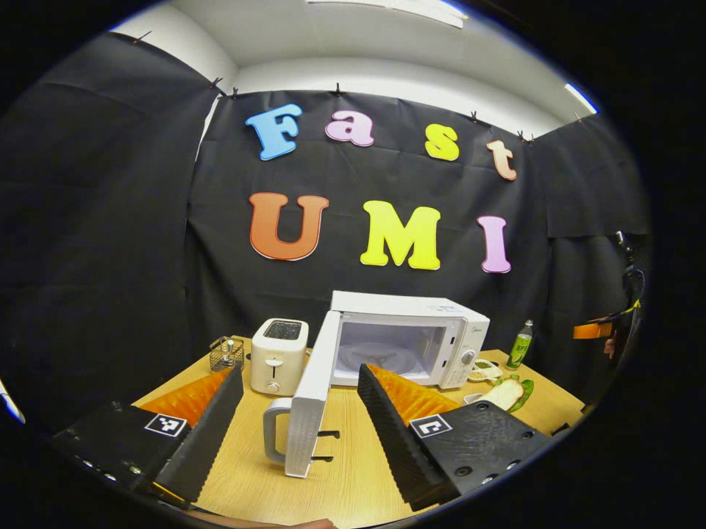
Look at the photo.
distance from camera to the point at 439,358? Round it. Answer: Depth: 0.53 m.
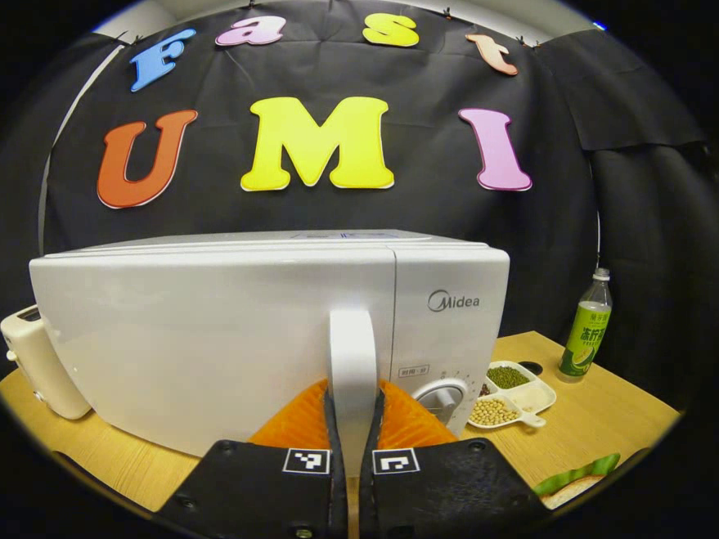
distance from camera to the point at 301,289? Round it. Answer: Depth: 0.12 m.
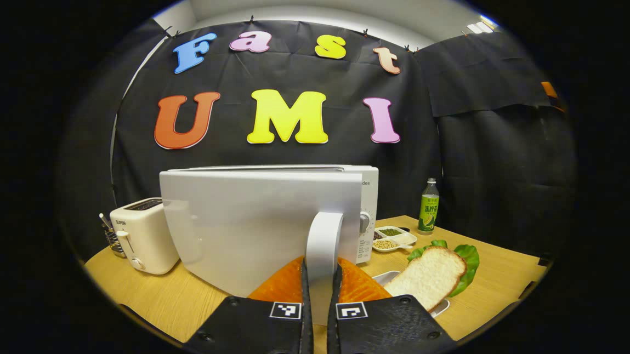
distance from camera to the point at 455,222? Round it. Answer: Depth: 0.73 m.
